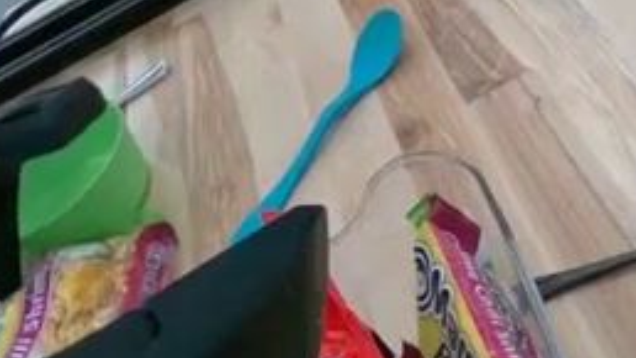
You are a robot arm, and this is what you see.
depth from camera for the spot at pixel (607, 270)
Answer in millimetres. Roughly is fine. 337
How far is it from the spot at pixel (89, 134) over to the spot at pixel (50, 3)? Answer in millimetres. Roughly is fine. 288
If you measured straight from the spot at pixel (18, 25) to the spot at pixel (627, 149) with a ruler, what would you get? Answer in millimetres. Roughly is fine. 611
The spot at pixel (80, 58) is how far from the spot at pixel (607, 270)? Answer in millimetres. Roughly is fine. 517
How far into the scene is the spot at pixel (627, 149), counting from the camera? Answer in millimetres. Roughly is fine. 370
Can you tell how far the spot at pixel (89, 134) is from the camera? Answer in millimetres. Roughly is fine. 552
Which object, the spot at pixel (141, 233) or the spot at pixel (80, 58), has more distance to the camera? spot at pixel (80, 58)
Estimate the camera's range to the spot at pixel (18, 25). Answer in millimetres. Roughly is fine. 788
